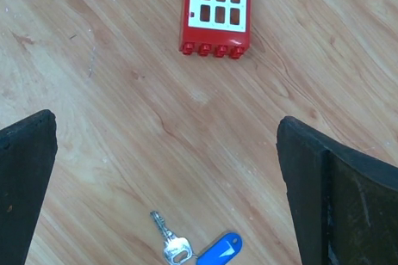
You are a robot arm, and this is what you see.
Input: Operator check: the red block located at 215,3 left or right of TCP?
Output: Right.
Input: State the lateral offset of the keys located at 219,254 with respect to the gripper tips. A rough figure will do.
Output: Right by 4 cm.
Input: Depth of the keys located at 219,254 from the viewer? A rough figure will do.
Output: 33 cm.
